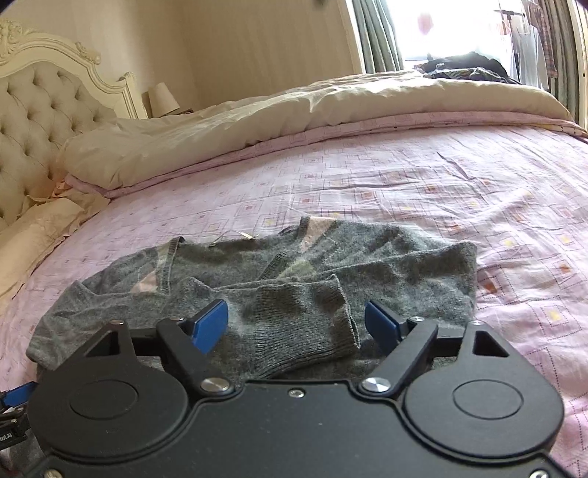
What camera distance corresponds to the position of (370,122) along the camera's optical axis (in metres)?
0.561

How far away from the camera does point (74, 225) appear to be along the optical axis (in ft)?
1.970

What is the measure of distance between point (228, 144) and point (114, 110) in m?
1.169

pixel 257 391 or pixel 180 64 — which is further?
pixel 180 64

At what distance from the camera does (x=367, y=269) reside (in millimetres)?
200

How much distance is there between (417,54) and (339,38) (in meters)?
0.809

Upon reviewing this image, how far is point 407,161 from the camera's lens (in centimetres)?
39.7

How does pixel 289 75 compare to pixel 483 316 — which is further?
pixel 289 75

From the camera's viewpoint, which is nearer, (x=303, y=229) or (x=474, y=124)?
(x=303, y=229)

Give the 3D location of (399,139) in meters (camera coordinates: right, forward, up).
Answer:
(0.205, 0.500, 0.203)

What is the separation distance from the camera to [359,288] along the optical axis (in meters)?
0.191

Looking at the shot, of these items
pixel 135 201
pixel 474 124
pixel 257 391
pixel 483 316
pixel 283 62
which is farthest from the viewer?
pixel 283 62

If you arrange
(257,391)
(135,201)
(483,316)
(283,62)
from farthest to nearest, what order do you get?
(283,62) → (135,201) → (483,316) → (257,391)

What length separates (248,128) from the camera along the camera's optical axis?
0.599 metres

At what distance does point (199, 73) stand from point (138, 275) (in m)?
2.441

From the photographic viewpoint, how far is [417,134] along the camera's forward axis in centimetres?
50.3

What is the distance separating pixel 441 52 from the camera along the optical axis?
1.548 metres

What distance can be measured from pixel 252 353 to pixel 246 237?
0.167 metres

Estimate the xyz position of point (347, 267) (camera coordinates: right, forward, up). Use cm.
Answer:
(3.8, 20.7, -2.1)

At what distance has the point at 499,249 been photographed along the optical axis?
0.190 m

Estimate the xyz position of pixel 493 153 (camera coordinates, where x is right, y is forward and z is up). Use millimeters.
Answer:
(323, 352, 142)

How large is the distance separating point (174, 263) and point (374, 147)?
1.298 ft

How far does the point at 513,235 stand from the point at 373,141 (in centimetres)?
37.3
